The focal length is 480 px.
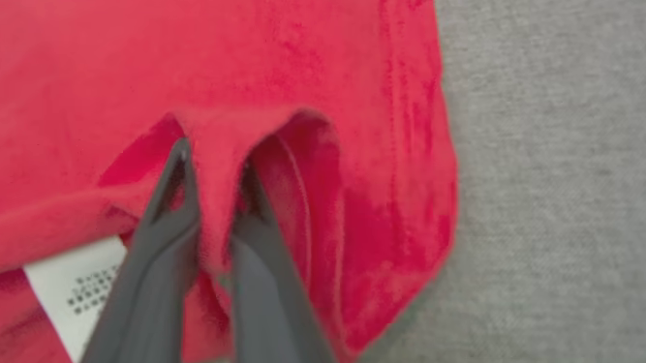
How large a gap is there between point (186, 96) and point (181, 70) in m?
0.015

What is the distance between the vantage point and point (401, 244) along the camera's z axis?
0.136 metres

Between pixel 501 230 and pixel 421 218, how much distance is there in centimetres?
2.0

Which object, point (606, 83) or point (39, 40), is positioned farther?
point (39, 40)

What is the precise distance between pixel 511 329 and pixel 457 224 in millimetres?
28

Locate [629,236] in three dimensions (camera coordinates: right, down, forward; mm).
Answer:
(72, 13, 133)

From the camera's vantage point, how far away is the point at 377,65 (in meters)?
0.164

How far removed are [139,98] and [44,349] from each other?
3.75 inches

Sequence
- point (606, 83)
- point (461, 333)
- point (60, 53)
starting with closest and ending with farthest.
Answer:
point (461, 333) < point (606, 83) < point (60, 53)

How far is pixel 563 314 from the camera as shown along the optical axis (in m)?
0.128

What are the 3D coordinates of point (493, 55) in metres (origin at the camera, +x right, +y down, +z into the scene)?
(0.053, -0.041, 0.163)

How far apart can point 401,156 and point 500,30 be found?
0.059 metres

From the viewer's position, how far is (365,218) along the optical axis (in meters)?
0.139

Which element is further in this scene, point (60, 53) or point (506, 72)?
point (60, 53)

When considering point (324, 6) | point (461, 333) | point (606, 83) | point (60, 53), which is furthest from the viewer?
point (60, 53)

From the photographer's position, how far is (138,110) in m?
0.174

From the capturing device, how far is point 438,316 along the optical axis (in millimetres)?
131

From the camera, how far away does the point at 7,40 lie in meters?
0.219

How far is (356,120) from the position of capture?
154 mm

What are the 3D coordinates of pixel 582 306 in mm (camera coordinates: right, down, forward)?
(59, 28, 128)

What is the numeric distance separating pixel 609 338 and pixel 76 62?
0.206 metres

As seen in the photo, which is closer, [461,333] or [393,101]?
[461,333]

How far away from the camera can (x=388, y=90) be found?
0.519 feet
